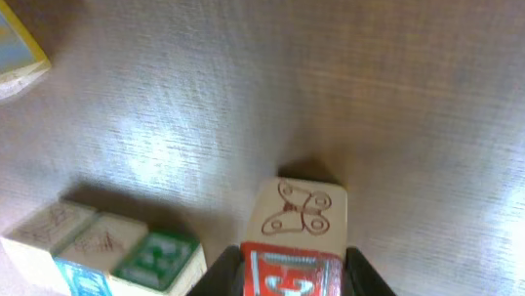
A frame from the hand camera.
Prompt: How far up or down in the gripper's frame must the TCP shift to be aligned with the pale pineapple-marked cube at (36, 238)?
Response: Down 3.0 centimeters.

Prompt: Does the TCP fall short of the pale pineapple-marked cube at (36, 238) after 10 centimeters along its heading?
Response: No.

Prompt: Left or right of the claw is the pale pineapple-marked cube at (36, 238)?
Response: Left.

